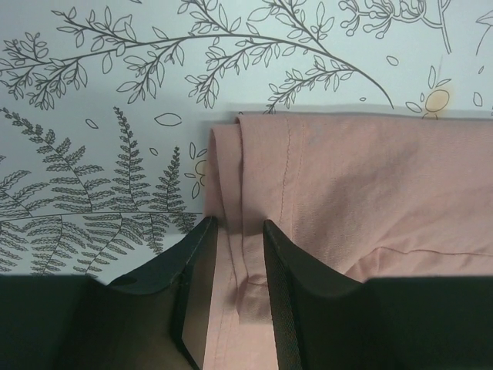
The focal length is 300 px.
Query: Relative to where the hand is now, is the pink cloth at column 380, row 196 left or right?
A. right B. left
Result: A
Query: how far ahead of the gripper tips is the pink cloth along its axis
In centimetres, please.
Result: 1.1 centimeters
